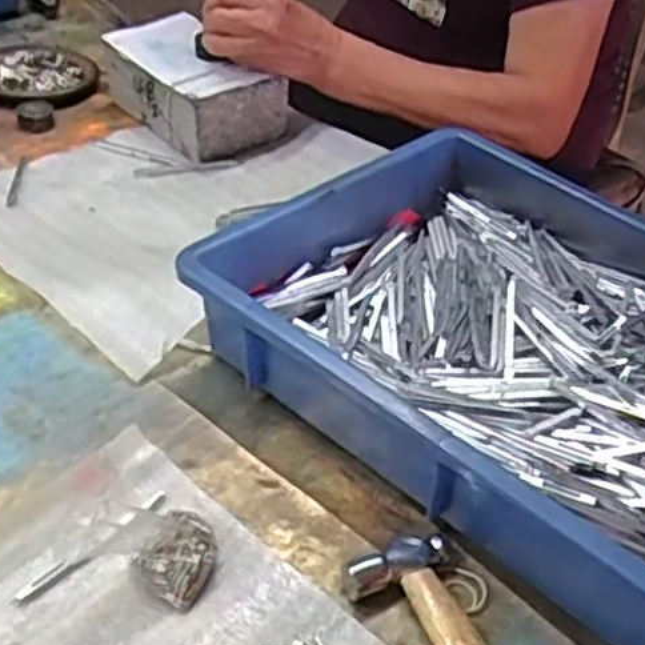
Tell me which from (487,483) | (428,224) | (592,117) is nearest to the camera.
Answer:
(487,483)

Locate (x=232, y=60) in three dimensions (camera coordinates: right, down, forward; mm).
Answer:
(-74, -222, 760)

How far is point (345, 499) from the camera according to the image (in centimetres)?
50.1

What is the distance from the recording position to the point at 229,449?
0.529m

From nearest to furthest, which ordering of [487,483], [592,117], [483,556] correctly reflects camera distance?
[487,483] < [483,556] < [592,117]

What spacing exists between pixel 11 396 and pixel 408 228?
30.6cm

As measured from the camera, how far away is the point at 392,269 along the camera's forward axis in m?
0.633

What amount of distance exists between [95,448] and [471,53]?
0.546 metres

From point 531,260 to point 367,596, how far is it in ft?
0.953

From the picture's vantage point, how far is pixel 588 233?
2.085 ft

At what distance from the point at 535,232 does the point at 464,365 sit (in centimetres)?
16.3

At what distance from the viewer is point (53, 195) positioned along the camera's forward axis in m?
0.717

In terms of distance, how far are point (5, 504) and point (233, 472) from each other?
12.1 cm

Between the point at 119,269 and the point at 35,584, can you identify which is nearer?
the point at 35,584

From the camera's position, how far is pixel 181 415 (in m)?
0.547

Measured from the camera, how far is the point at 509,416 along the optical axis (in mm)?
503

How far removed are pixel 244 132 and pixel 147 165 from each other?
0.089 m

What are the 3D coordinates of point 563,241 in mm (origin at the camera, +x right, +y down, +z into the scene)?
(184, -62, 650)

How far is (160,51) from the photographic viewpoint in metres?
0.781

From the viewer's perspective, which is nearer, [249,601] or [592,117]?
[249,601]

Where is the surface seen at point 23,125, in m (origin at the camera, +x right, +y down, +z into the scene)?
(-0.254, -0.169, 0.793)

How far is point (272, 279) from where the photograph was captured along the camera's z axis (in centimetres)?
60.0

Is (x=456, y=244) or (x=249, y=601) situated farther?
(x=456, y=244)
